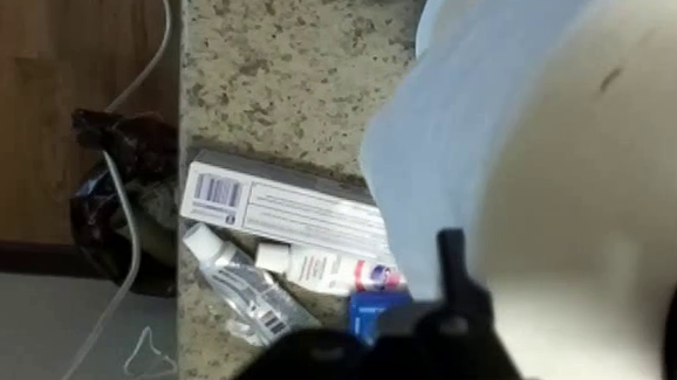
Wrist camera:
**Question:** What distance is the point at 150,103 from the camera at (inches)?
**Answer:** 53.3 inches

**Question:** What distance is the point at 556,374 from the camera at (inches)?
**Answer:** 5.9 inches

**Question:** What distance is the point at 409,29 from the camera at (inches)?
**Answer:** 19.1 inches

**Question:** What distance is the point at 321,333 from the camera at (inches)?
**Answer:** 4.8 inches

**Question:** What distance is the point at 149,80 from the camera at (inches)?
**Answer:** 52.9 inches

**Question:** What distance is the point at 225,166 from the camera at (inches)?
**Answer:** 19.2 inches

